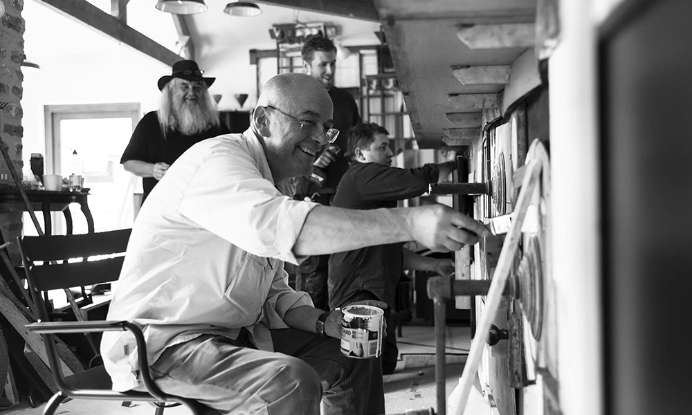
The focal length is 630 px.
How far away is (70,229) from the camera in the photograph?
394 centimetres

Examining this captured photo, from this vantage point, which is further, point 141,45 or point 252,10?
point 141,45

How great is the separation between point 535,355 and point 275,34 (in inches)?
305

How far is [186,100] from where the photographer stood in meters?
3.41

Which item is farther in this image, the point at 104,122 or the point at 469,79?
the point at 104,122

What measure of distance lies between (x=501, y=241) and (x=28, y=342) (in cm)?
213

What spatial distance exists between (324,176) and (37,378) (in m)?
1.76

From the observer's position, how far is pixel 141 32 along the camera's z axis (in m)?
8.41

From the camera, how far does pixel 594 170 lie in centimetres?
71

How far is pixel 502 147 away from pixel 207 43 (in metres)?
7.77

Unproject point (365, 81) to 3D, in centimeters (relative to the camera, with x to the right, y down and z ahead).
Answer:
(24, -159, 798)

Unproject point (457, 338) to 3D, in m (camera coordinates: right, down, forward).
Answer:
(0.72, 0.85, 4.10)

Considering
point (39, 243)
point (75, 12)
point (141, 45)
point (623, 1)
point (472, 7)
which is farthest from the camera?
point (141, 45)

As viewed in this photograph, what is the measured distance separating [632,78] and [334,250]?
65cm

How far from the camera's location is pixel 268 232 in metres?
1.21

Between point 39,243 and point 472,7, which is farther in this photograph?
point 39,243

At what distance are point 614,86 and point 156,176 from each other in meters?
2.67

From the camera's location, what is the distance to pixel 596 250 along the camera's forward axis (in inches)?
27.9

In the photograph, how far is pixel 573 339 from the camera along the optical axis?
2.40ft

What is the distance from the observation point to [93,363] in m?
2.80

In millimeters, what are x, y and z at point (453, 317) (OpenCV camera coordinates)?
(771, 786, 4520)

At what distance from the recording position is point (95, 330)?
1398 millimetres

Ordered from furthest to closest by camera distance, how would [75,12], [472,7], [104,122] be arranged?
1. [104,122]
2. [75,12]
3. [472,7]
